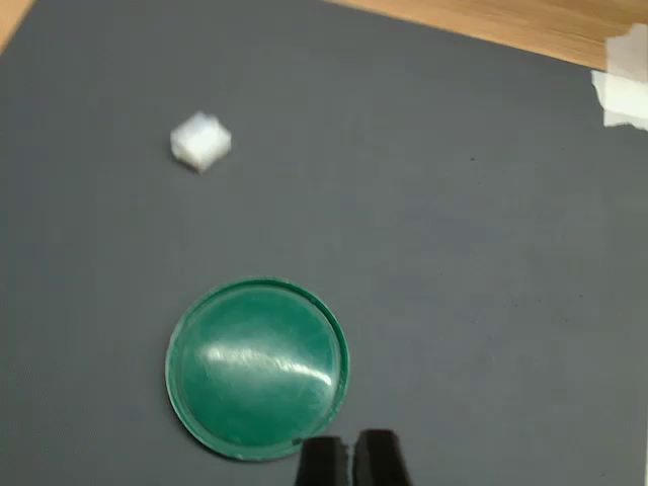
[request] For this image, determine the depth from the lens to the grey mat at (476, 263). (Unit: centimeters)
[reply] 34.6 centimeters from the camera.
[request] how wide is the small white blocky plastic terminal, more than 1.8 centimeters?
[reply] Yes
